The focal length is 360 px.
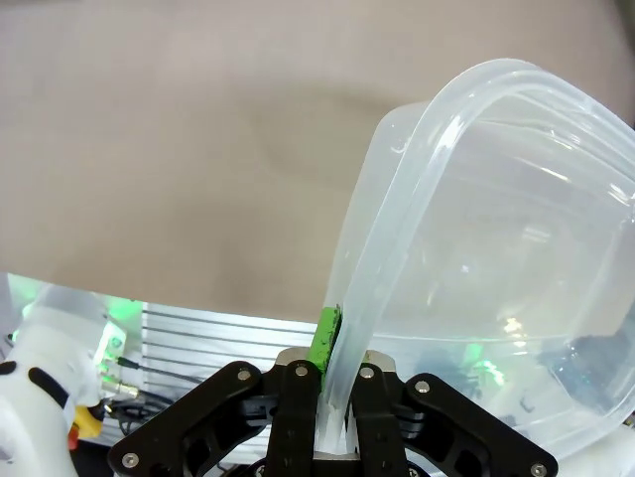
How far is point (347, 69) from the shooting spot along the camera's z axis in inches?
11.38

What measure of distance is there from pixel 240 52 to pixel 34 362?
15.84 inches

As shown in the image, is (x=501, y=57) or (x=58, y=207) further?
(x=501, y=57)

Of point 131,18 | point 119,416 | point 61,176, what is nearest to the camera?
point 131,18

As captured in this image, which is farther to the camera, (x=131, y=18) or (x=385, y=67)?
(x=385, y=67)

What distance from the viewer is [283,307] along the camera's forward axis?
0.37 metres

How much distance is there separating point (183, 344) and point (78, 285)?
0.25 m

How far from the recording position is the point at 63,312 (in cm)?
40.4

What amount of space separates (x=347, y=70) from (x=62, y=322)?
462 mm

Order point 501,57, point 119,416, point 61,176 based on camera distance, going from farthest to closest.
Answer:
point 119,416 → point 501,57 → point 61,176

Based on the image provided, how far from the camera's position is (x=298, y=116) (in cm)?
29.8

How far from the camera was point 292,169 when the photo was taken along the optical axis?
0.32 meters

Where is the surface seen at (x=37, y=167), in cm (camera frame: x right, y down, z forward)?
(-26.3, -7.1, 25.9)

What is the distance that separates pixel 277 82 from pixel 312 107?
0.122 feet

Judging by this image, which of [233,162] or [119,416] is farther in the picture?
[119,416]

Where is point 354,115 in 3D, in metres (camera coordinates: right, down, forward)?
(0.033, -0.114, 0.307)

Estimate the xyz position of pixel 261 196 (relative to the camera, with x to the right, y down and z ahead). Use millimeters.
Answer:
(-50, -43, 319)

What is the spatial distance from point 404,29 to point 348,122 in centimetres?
10.5

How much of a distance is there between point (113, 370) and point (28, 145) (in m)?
0.35

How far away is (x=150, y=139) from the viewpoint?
278 mm

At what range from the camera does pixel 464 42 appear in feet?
0.97

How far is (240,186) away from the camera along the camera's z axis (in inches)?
12.25

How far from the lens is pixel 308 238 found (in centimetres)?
34.4
